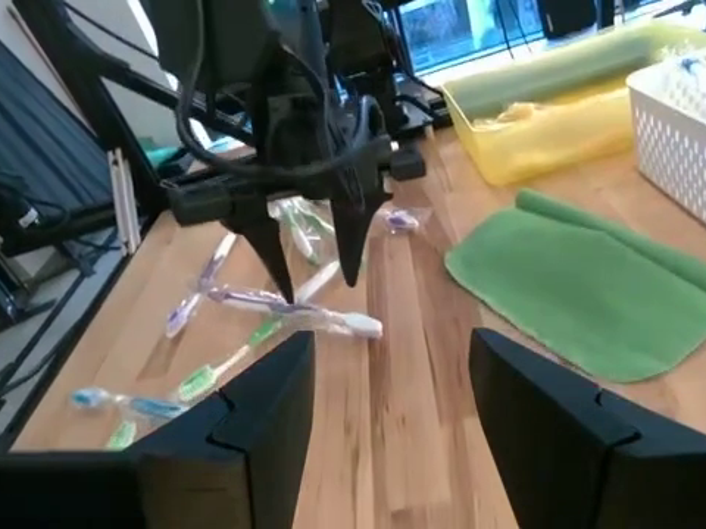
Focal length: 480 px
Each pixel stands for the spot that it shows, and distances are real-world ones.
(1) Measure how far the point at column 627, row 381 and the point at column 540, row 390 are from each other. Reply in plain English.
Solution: Around 245 mm, point to point.
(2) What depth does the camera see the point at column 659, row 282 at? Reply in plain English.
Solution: 310 mm, roughly.
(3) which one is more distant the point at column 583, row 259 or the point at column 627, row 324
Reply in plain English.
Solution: Probably the point at column 583, row 259.
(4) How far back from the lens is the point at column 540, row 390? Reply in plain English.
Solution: Depth: 74 mm.
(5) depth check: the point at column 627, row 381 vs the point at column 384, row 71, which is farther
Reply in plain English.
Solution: The point at column 384, row 71 is farther.
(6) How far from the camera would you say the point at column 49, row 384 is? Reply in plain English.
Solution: The depth is 450 mm.
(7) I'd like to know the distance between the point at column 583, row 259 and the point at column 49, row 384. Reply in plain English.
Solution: Roughly 482 mm in a straight line.
